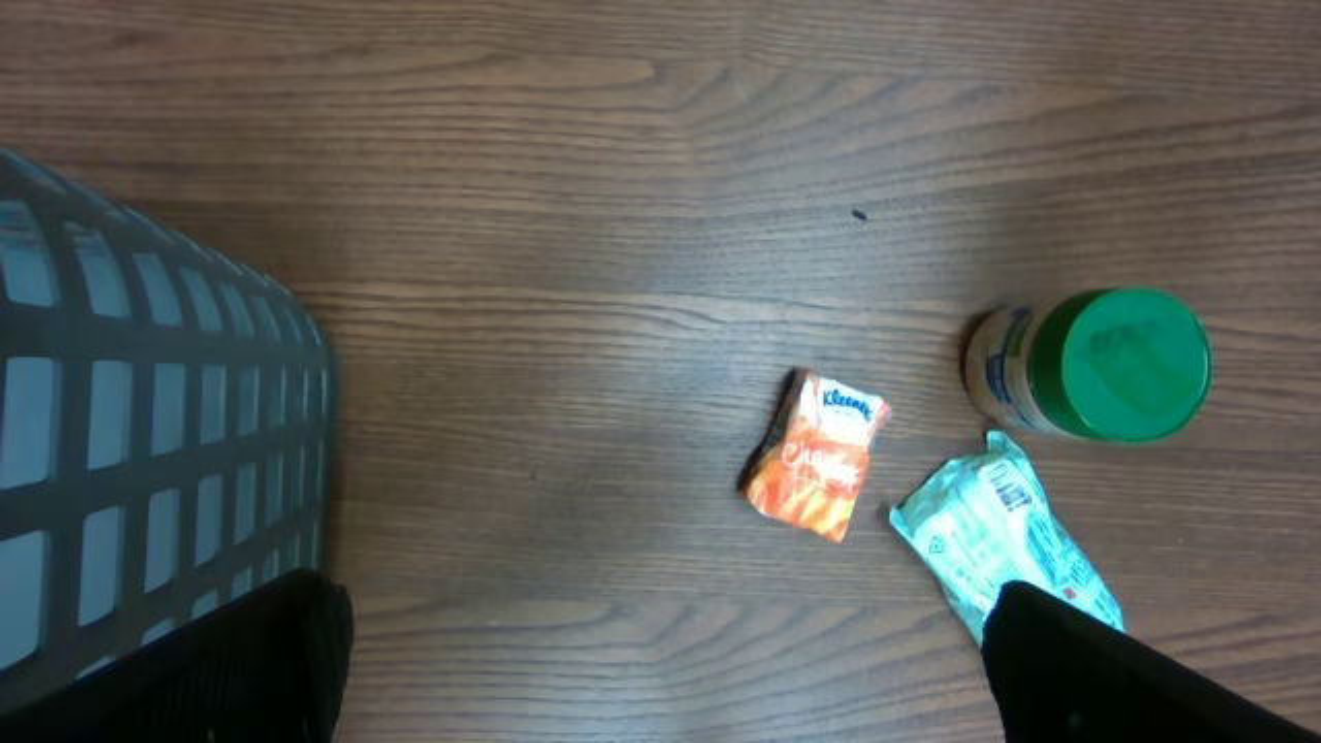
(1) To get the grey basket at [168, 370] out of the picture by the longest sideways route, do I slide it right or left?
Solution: right
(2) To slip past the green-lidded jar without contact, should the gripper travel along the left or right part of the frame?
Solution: left
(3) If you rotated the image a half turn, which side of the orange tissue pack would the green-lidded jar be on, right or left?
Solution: left
